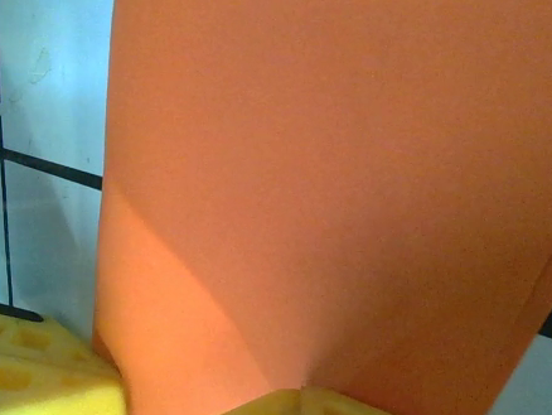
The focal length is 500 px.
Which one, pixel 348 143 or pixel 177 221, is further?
pixel 177 221

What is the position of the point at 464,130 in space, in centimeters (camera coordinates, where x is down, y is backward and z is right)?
(-1.1, -6.8, 2.6)

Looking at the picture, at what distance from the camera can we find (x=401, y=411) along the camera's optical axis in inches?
3.11

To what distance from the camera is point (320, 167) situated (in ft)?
0.280

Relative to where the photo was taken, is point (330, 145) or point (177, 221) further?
point (177, 221)

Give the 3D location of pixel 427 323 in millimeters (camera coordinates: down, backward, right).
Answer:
(18, -75, 23)

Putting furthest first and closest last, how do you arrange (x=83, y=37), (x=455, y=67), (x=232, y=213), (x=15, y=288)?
(x=15, y=288), (x=83, y=37), (x=232, y=213), (x=455, y=67)

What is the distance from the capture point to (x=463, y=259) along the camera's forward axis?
0.230ft

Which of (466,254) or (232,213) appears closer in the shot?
(466,254)

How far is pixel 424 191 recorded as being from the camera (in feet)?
0.240

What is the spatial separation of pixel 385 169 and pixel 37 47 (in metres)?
0.123

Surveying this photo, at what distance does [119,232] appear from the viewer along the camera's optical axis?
0.129 metres

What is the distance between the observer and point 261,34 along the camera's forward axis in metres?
0.091

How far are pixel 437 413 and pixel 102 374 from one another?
0.095 m

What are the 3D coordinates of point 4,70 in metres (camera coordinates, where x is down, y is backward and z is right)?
(-0.046, -0.171, -0.091)

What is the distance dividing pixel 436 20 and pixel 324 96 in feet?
0.070

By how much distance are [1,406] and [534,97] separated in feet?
0.398

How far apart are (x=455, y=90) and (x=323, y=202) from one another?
2.8 centimetres

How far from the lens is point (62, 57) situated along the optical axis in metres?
0.143

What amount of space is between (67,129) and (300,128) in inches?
3.43

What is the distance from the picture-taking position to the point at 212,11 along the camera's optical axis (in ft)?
0.323

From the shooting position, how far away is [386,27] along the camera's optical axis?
0.075 m

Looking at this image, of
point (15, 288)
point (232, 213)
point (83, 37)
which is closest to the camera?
point (232, 213)
